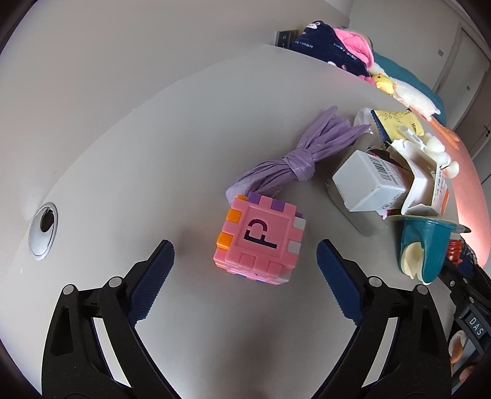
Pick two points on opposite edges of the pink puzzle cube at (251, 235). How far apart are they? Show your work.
Physical size ≈ 3.7 cm
Edge pixels: (223, 226), (299, 251)
Size in the image = sqrt((299 - 223)^2 + (251 - 226)^2) = 80 px
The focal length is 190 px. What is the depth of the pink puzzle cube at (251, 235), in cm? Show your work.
Depth = focal length * physical size / size in the image = 190 * 3.7 / 80 = 8.8 cm
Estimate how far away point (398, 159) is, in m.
0.106
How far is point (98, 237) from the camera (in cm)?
11.1
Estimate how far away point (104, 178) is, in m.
0.138
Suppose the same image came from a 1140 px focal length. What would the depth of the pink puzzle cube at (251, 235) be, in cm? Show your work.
Depth = focal length * physical size / size in the image = 1140 * 3.7 / 80 = 52.7 cm
